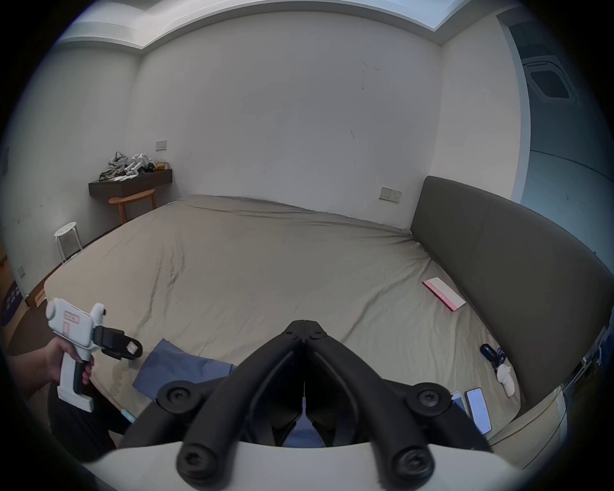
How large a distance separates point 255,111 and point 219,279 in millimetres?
1271

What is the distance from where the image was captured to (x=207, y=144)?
1241 mm

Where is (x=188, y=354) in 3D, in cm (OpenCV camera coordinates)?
(-27.6, 25.2, 31.3)

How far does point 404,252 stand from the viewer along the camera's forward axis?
3.269 ft

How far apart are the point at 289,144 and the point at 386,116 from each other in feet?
2.522

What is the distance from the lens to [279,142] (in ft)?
3.984

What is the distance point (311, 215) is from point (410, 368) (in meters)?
1.110

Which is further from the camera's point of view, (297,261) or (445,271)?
(445,271)

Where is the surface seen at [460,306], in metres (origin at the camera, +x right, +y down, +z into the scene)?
(0.674, 0.267, 0.579)

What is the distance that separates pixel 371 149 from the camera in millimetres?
1171

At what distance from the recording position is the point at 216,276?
58.0 cm

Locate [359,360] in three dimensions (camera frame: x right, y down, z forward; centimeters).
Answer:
(2.2, 4.9, 6.5)

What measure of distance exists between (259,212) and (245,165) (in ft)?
1.544

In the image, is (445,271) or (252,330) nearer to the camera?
(252,330)

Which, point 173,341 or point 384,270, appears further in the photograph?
point 384,270

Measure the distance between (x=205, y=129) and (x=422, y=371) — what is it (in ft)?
6.442

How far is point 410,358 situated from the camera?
1.257 ft

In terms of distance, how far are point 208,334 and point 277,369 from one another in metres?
0.429

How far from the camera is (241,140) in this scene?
4.008 feet

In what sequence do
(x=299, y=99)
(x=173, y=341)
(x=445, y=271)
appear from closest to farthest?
(x=173, y=341)
(x=445, y=271)
(x=299, y=99)

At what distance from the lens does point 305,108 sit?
1.082 m

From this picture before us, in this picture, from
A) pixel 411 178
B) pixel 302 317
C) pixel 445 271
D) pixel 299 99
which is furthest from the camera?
pixel 411 178

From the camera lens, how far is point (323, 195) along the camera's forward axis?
1368 mm
